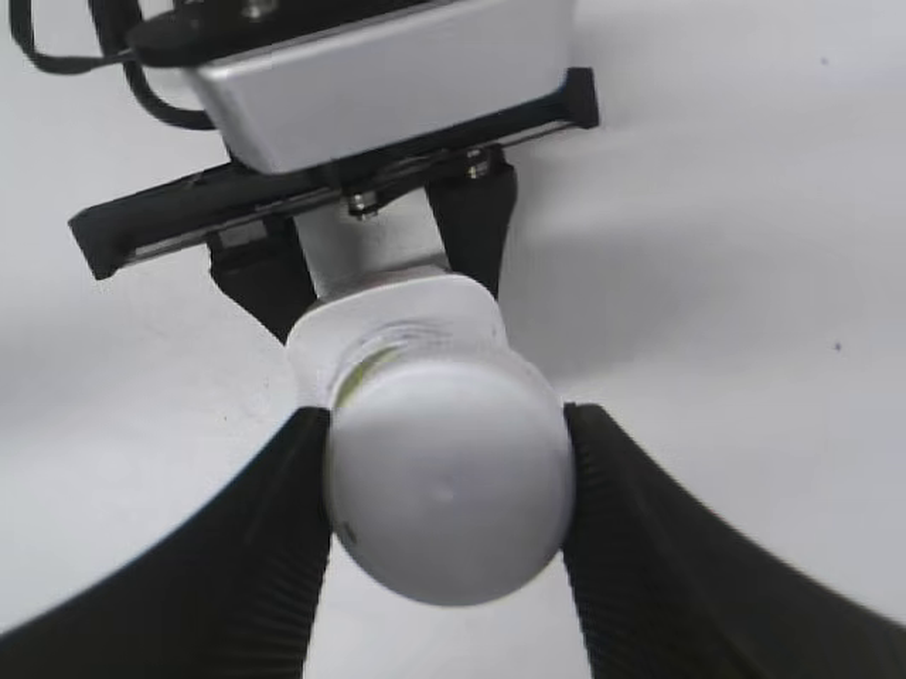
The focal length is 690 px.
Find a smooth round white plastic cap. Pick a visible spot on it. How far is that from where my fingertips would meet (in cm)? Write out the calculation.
Where the fingertips would meet: at (449, 459), depth ≈ 12.1 cm
Smooth round white plastic cap: at (450, 474), depth ≈ 10.7 cm
Forward = object depth − fingertip depth = 10.7 − 12.1 = -1.4 cm
Right of the fingertips ≈ 0.0 cm
Down from the fingertips ≈ -0.1 cm
Distance = √(forward² + right² + down²) = √((-1.4)² + 0.0² + (-0.1)²) = 1.4 cm
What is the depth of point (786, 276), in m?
0.271
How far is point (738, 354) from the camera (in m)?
0.273
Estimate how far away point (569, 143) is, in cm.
26.7
